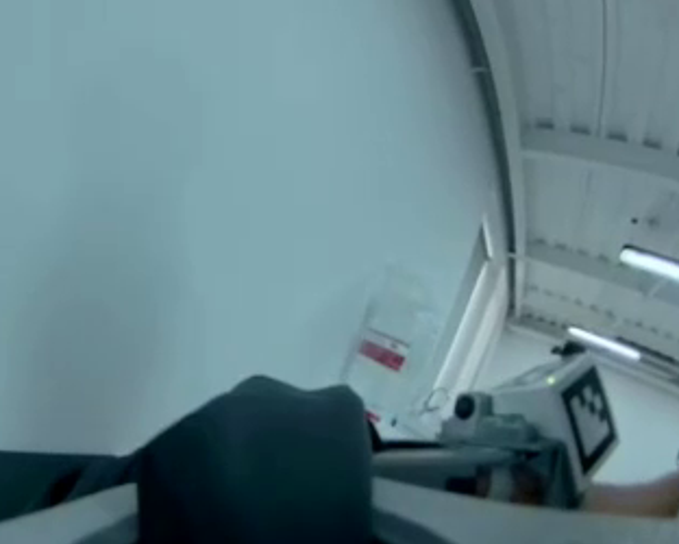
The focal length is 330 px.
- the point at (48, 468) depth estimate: 16.3 in
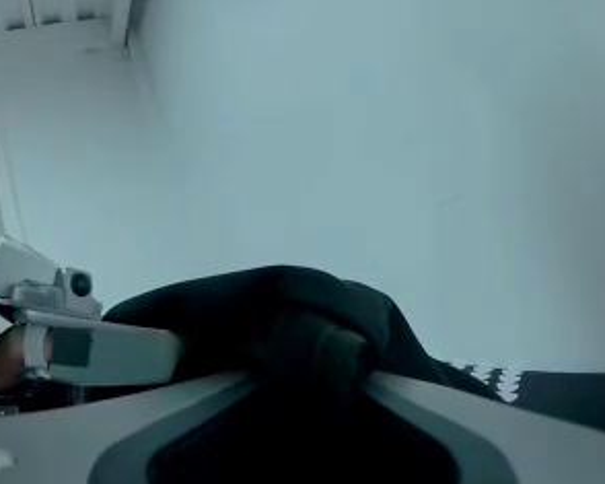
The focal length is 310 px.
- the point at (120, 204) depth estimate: 72.8 in
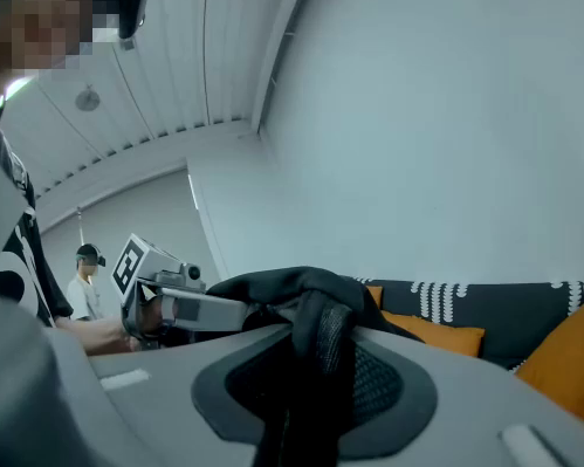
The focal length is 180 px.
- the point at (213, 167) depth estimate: 88.2 in
